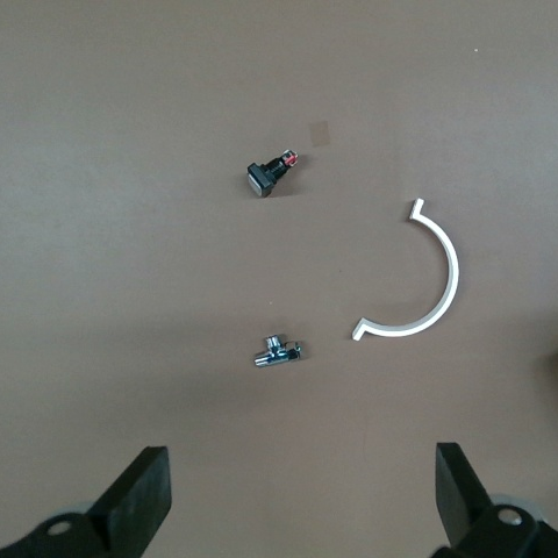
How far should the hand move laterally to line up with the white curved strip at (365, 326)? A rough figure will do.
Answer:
5 cm to the right
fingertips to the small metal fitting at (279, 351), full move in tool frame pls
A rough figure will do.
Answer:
6 cm to the left, 6 cm down and 41 cm forward
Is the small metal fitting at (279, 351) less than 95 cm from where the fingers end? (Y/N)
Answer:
Y
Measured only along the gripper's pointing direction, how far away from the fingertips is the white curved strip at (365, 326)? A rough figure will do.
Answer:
41 cm
